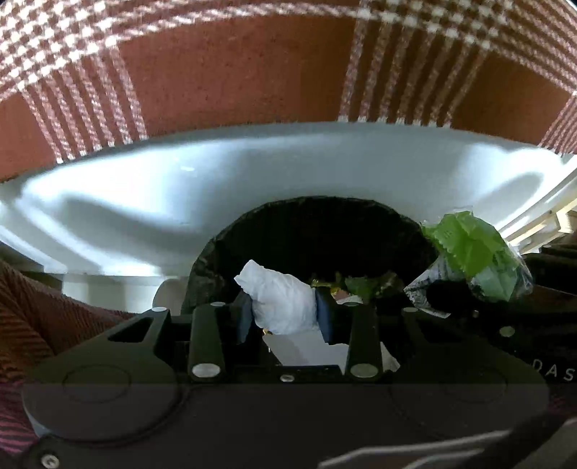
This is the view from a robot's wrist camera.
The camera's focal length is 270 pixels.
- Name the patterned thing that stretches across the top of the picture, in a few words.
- brown fabric with white checks
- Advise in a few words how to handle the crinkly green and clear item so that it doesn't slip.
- pinch a bunched-up part firmly
- Which of the spot at pixel x=356, y=79 and the spot at pixel x=214, y=344 is the camera farther from?
- The more distant is the spot at pixel x=356, y=79.
- dist the crumpled white tissue at x=280, y=299 to the black bin at x=314, y=231?
- Close to 7.8 in.
- Which object has the greater depth, the black bin at x=314, y=231 or the spot at pixel x=342, y=69?
- The black bin at x=314, y=231 is deeper.
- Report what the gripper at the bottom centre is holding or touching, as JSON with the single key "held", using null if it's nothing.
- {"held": "crumpled white tissue"}
